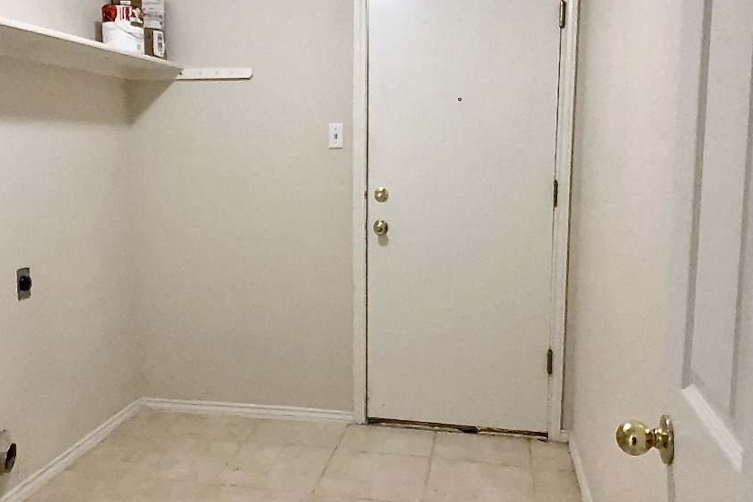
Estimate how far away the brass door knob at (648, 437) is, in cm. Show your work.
Edge pixels: (615, 440), (674, 440)
Physical span ≈ 8.0 cm
Span in the image = 674 - 615 = 59 px
Focal length ≈ 720 px
Depth = focal length * physical span / span in the image = 720 * 8.0 / 59 = 97.6 cm
